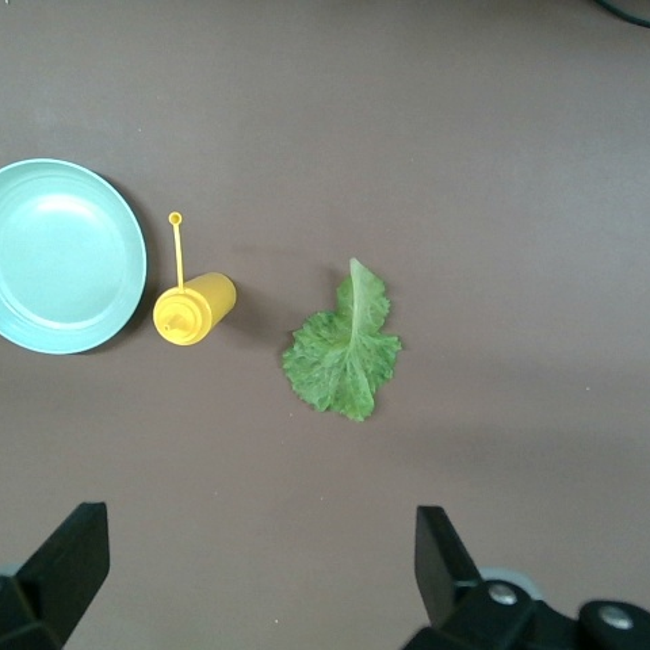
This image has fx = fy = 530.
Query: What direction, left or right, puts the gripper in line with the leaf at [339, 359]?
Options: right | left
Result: right
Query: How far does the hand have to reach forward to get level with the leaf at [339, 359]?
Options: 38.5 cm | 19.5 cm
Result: 38.5 cm
